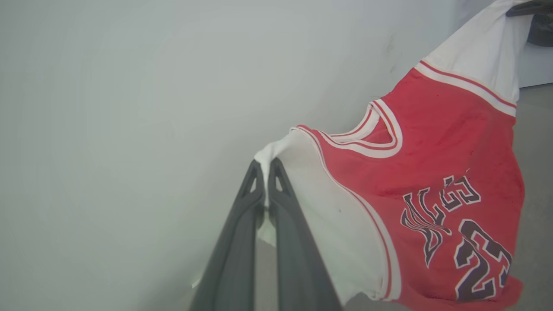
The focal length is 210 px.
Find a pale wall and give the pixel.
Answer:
[130,108]

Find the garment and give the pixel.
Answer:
(432,172)

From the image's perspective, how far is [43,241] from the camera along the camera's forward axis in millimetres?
365

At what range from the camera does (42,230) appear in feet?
1.170
